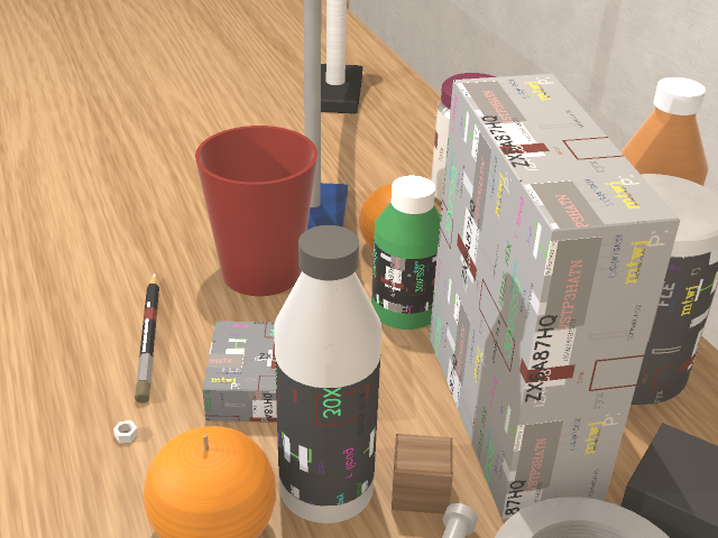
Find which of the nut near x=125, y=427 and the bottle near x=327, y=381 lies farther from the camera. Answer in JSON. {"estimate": "nut"}
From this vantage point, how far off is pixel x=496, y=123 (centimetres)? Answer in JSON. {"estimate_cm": 51.9}
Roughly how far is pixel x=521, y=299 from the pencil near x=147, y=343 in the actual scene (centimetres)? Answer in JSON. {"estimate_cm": 29.1}
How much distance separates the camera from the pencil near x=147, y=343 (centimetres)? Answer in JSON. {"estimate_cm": 65.7}
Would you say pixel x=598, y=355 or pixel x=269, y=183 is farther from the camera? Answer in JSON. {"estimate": "pixel x=269, y=183"}
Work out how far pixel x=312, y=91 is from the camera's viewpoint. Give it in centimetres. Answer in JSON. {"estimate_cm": 73.5}
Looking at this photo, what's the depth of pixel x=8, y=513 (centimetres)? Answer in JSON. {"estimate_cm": 54.4}
